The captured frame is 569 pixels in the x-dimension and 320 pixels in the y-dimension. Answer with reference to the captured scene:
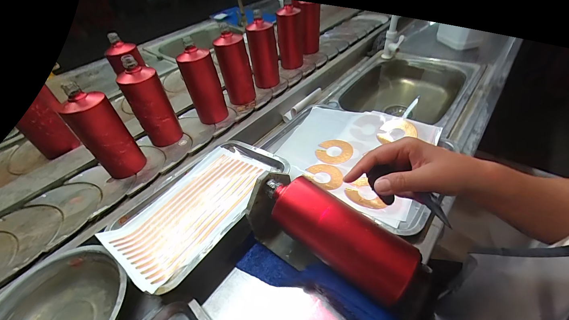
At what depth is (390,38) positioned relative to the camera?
88.7 cm

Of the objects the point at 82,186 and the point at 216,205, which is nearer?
the point at 216,205

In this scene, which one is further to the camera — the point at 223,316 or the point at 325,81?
the point at 325,81

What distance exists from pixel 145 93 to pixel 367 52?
0.787m

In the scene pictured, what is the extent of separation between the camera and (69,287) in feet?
1.323

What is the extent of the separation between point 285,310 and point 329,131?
43.9 cm

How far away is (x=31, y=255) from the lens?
0.444 meters

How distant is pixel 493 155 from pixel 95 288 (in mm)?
1685

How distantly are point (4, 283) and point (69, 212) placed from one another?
14.2 cm

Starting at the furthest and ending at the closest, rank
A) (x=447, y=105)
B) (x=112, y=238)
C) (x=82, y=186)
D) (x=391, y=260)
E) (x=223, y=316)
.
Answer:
(x=447, y=105)
(x=82, y=186)
(x=112, y=238)
(x=223, y=316)
(x=391, y=260)

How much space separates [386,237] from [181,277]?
10.81 inches

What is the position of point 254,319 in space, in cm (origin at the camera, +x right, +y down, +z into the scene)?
(-4.2, 22.4, 35.0)

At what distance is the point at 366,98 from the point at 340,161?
0.389 meters

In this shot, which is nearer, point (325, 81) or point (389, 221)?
point (389, 221)

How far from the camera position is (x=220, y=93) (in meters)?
0.689

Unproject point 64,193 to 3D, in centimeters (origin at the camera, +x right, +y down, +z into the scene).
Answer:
(-48.7, 7.4, 55.3)

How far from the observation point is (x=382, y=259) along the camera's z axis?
292mm

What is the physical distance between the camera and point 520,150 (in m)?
1.368

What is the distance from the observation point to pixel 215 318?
1.163 feet

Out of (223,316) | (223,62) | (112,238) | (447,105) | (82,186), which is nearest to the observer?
(223,316)

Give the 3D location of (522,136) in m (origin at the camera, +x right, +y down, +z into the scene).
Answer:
(1.267, -0.127, 1.331)

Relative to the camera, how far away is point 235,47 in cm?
69.0

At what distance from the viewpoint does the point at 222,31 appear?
66.9cm
